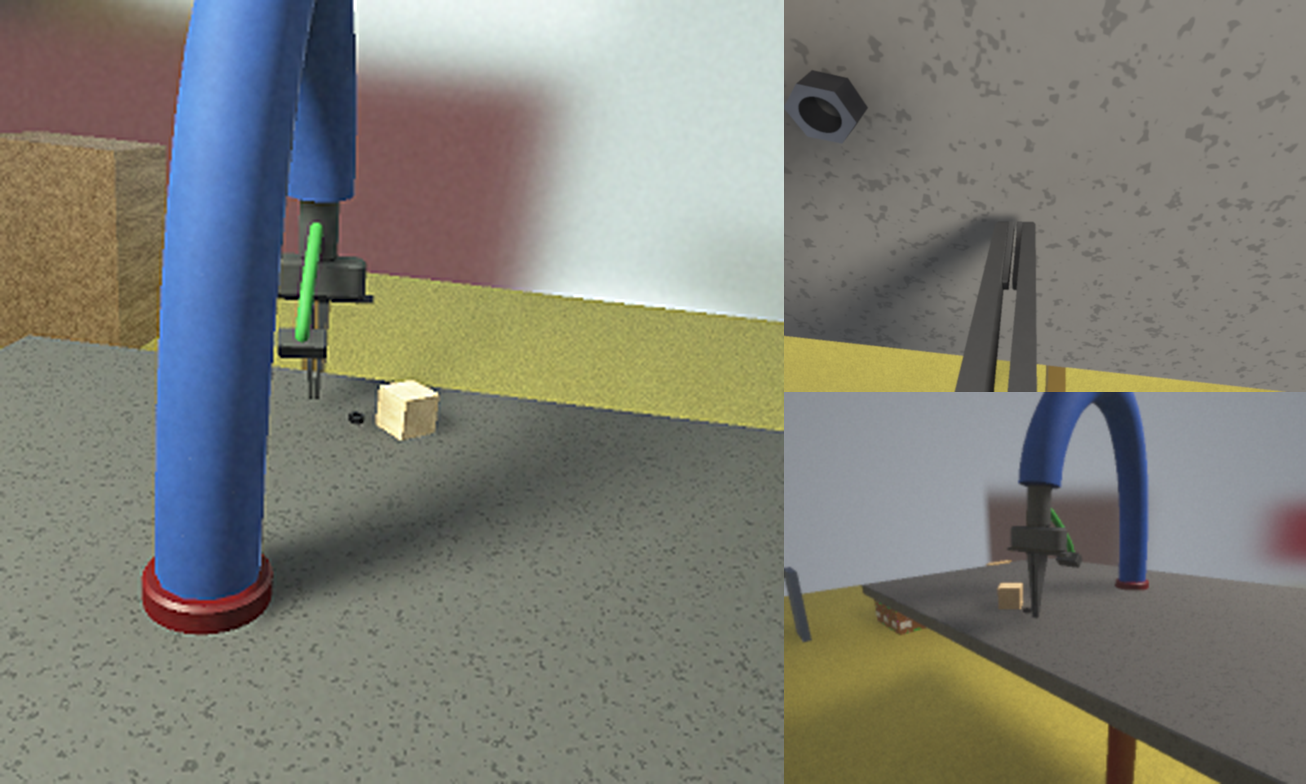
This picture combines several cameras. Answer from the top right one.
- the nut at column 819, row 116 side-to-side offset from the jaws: Left by 54 mm
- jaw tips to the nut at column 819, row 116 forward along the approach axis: 5 mm
